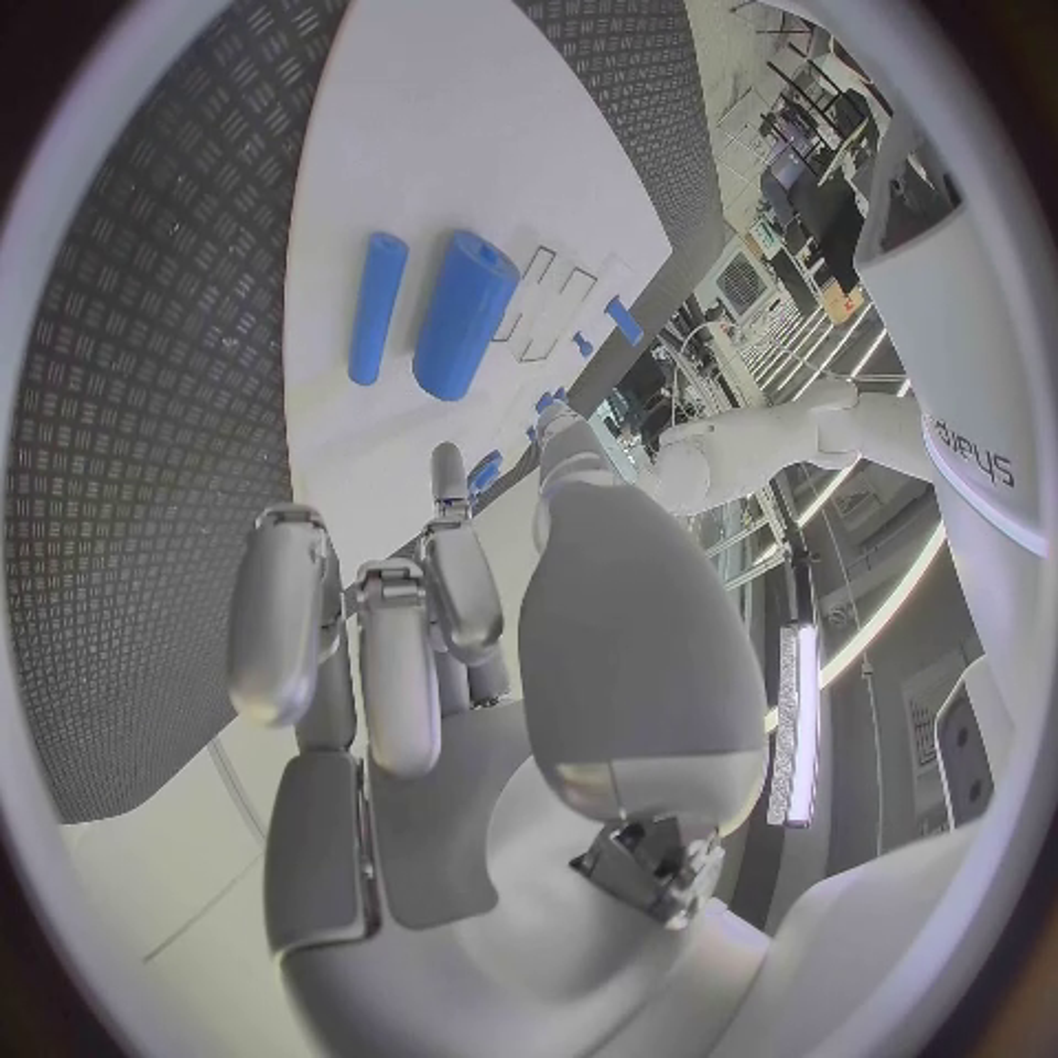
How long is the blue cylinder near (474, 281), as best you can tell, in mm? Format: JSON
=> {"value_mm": 64}
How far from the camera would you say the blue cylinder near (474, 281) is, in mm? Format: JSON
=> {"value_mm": 103}
